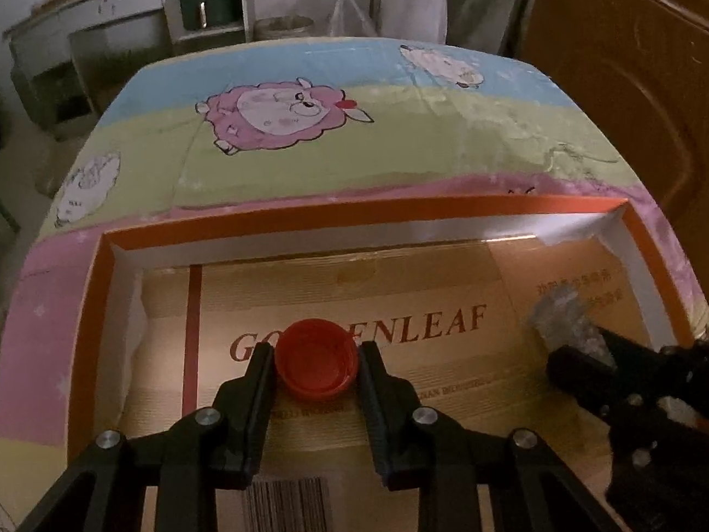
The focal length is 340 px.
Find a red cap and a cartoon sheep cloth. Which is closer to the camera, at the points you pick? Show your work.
Red cap: at (316, 356), depth: about 11.7 cm
Cartoon sheep cloth: at (268, 116), depth: about 22.7 cm
Comparison: 11.7 < 22.7
Answer: red cap
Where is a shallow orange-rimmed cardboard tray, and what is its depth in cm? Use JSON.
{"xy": [438, 279], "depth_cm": 14.7}
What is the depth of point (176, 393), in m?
0.118
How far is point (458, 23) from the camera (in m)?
1.022
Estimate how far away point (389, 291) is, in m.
0.144
